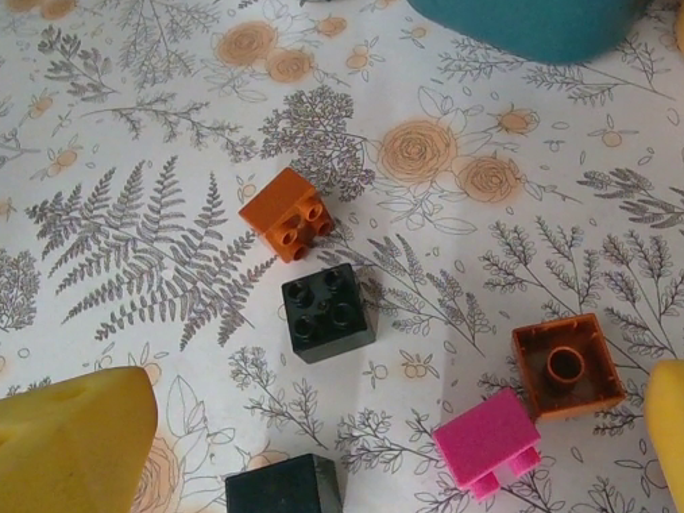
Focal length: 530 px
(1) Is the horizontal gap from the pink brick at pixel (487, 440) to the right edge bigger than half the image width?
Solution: no
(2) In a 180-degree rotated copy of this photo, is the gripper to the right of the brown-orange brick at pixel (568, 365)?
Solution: yes
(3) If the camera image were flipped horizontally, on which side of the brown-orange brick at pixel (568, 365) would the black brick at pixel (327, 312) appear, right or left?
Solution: right
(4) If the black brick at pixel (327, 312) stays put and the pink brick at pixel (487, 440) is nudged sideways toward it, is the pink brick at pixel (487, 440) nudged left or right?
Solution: left
